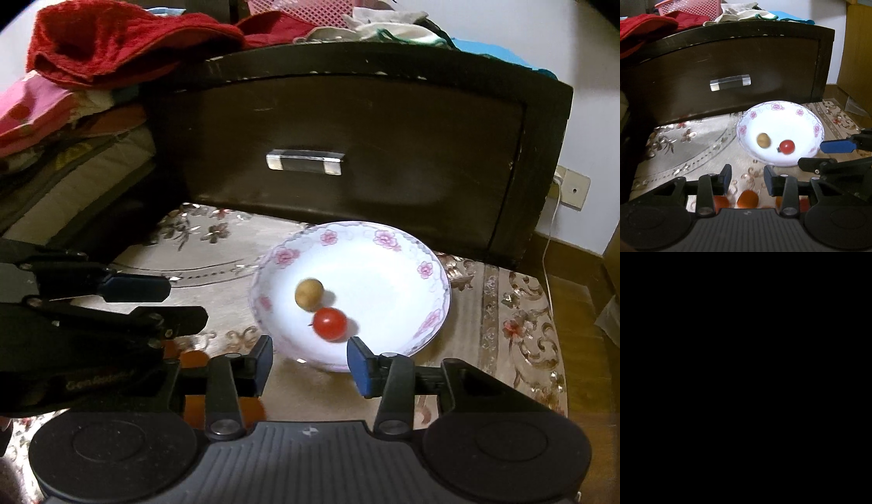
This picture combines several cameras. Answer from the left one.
the small tan round fruit at x=309, y=294 width, estimated	2.5 cm
the red cherry tomato at x=329, y=323 measured width	3.0 cm
3D distance between the red cherry tomato at x=329, y=323 and the small tan round fruit at x=309, y=294	4.0 cm
front-most of the white plate at x=391, y=237, the small tan round fruit at x=309, y=294	The small tan round fruit
the red cherry tomato at x=329, y=323 depth (from camera)	22.6 cm
